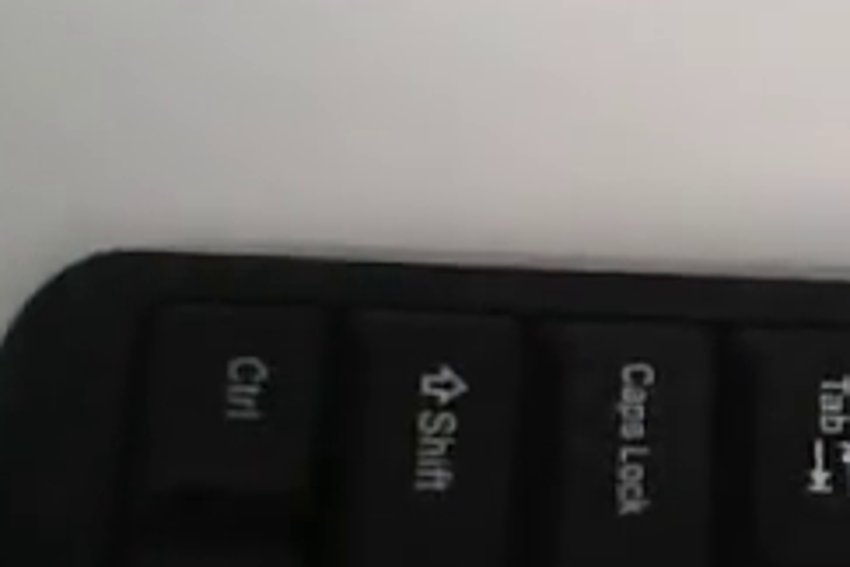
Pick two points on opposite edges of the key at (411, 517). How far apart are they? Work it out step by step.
Real size ~ 1.5 cm
Edges: (348, 514), (509, 522)
Apparent size = sqrt((509 - 348)**2 + (522 - 514)**2) = 161 px
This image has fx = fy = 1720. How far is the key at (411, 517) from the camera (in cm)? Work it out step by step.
Distance = focal length * real size / apparent size = 1720 * 1.5 / 161 = 16.0 cm
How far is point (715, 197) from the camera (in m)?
0.20
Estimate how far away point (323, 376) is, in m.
0.17
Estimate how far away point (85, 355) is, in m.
0.17
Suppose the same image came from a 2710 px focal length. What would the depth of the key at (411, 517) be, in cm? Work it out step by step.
Distance = focal length * real size / apparent size = 2710 * 1.5 / 161 = 25.2 cm
